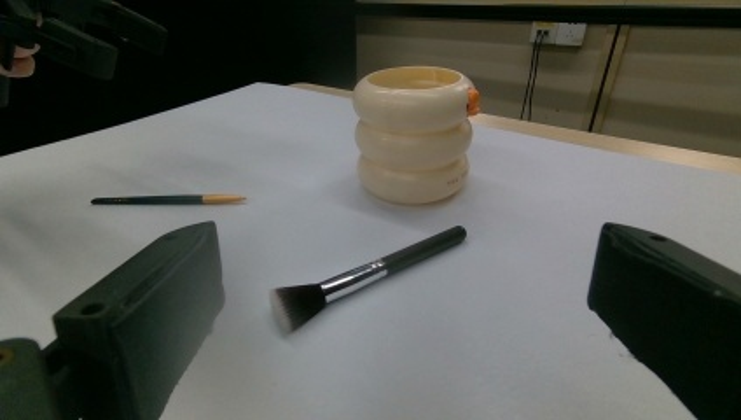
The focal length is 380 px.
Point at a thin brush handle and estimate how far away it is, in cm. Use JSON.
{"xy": [338, 286], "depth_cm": 23.6}
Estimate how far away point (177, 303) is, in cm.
6.8
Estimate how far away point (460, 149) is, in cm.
31.1
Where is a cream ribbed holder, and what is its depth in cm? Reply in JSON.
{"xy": [415, 102], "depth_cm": 27.9}
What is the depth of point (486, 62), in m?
1.493
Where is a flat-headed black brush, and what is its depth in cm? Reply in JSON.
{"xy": [299, 301], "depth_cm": 22.1}
